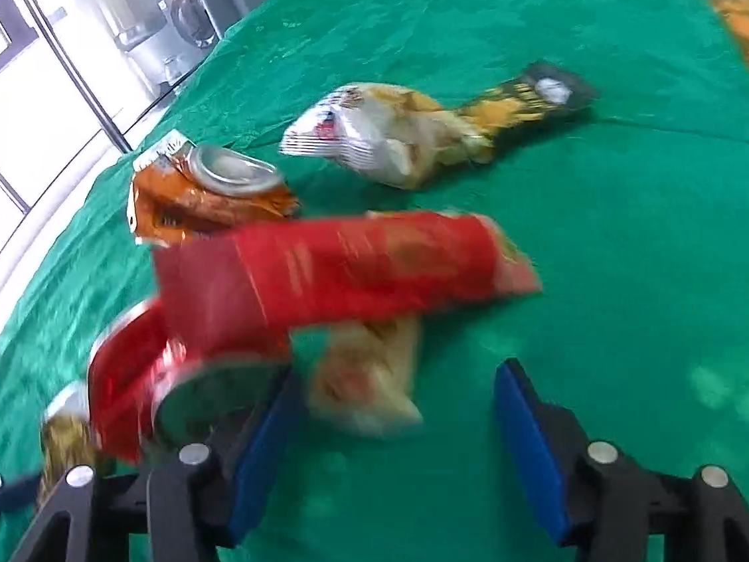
the red wrapper located at x=234, y=287 span across (centimetres) = 3.0
